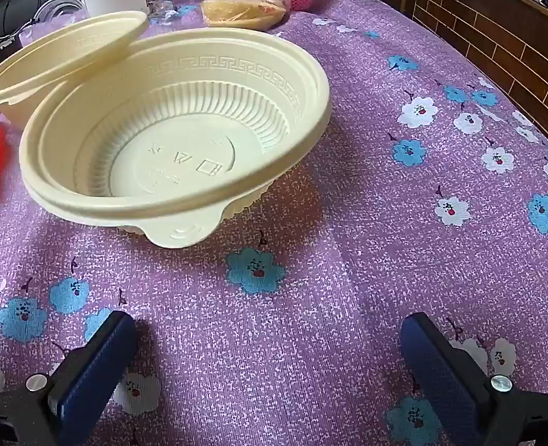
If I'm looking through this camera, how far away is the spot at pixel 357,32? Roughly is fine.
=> 24 cm
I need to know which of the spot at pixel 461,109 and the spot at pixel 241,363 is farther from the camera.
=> the spot at pixel 461,109
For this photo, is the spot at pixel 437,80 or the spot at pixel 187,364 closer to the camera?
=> the spot at pixel 187,364
